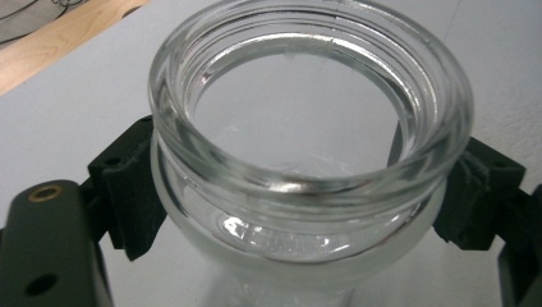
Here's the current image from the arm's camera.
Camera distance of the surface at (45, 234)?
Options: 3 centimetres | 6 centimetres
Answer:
6 centimetres
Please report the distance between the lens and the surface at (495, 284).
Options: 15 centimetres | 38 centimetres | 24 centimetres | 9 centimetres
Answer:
15 centimetres
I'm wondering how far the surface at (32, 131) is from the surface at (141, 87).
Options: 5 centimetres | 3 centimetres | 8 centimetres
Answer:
8 centimetres
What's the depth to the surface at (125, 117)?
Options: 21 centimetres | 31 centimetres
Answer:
21 centimetres
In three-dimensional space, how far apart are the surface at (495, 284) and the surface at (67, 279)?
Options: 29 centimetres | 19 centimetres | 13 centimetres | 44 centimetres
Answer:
19 centimetres
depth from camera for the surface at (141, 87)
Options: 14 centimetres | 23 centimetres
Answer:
23 centimetres
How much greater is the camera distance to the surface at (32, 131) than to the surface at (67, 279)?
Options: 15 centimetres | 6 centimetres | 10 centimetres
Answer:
15 centimetres
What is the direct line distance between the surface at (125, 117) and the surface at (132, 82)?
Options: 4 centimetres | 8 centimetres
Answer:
4 centimetres
